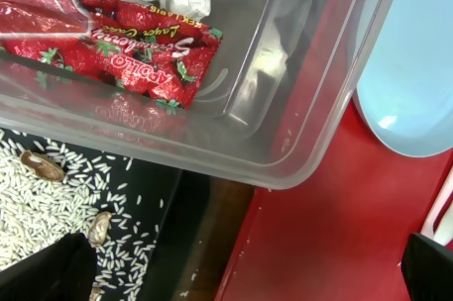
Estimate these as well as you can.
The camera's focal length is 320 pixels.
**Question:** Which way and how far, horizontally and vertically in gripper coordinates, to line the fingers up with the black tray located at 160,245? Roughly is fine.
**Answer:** Left 6cm and down 10cm.

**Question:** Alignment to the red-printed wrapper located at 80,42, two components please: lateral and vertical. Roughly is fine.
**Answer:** Left 9cm and up 4cm.

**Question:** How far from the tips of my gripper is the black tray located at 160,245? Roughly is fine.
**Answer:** Around 16cm.

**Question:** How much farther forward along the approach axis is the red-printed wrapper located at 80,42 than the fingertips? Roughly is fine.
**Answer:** Around 10cm.

